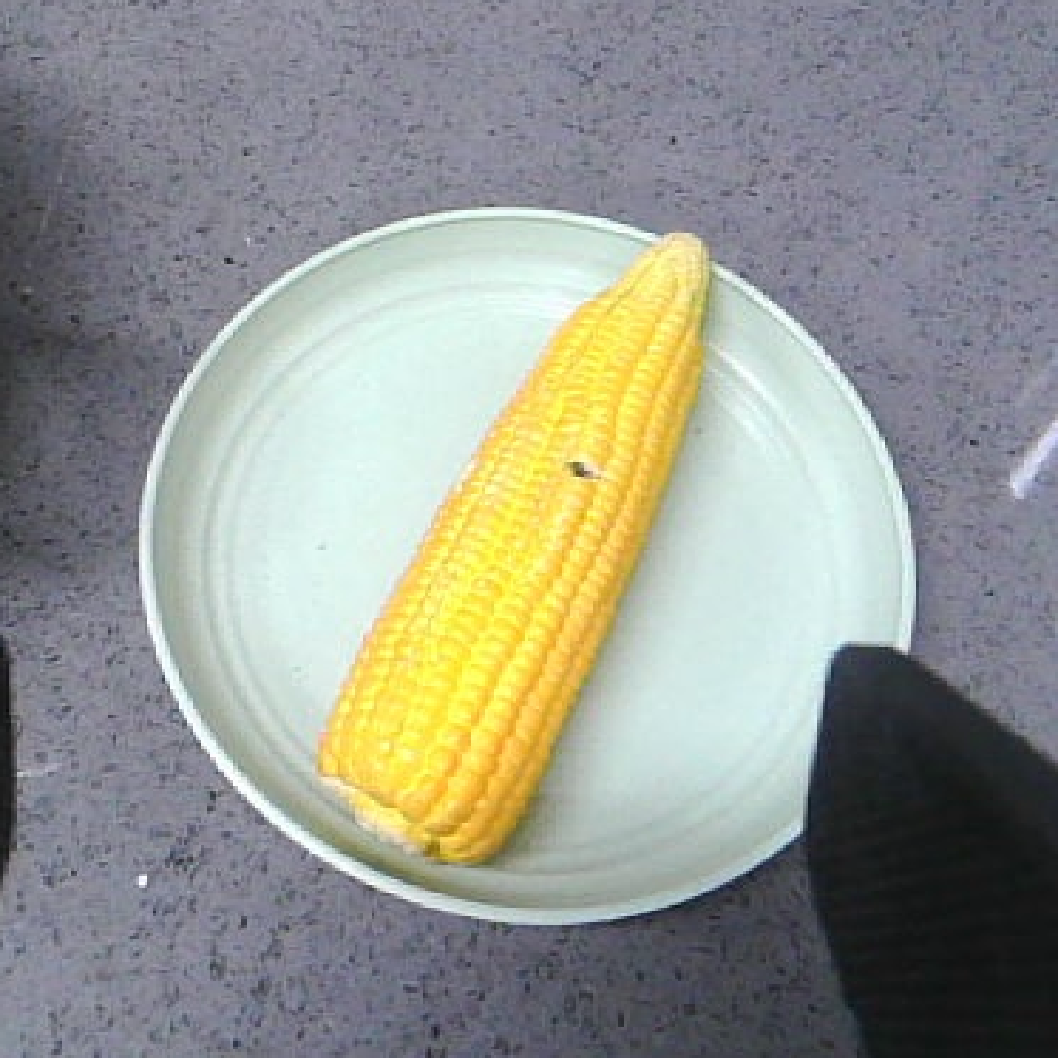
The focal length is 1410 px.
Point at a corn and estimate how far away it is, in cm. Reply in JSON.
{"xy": [477, 650], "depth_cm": 31.7}
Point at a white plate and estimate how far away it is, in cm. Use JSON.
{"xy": [333, 409], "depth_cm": 39.3}
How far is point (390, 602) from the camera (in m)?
0.336
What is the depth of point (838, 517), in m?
0.372
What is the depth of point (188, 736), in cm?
35.7
